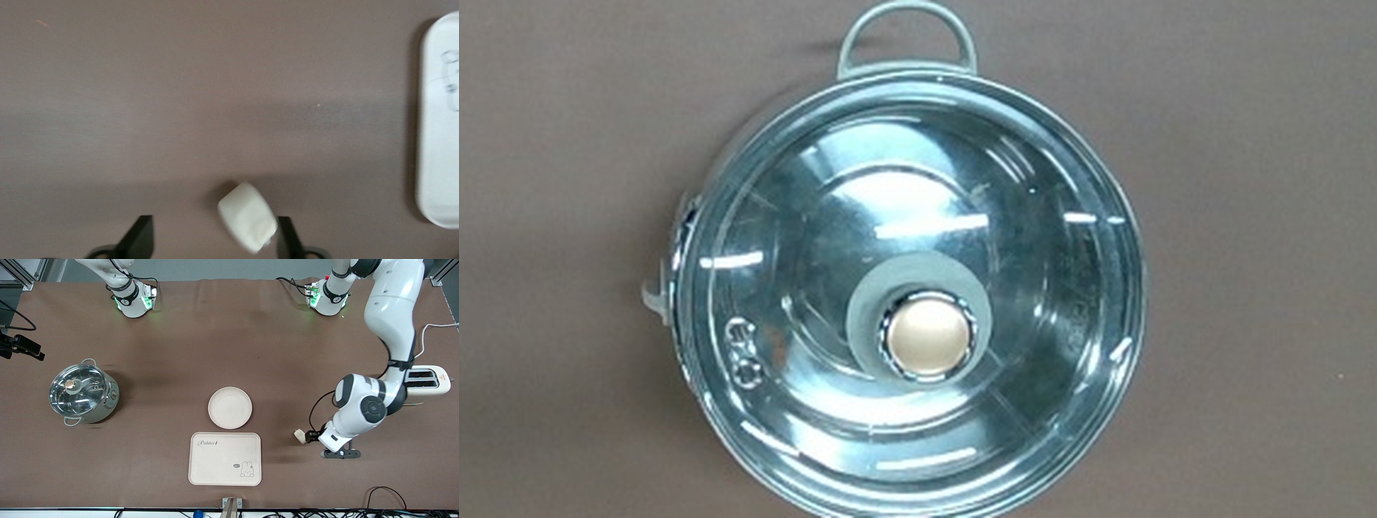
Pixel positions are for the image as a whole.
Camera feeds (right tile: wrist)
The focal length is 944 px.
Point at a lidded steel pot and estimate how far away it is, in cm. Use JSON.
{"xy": [907, 314], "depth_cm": 43.1}
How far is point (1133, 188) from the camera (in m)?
0.603
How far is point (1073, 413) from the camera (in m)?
0.502
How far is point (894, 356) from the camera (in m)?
0.436
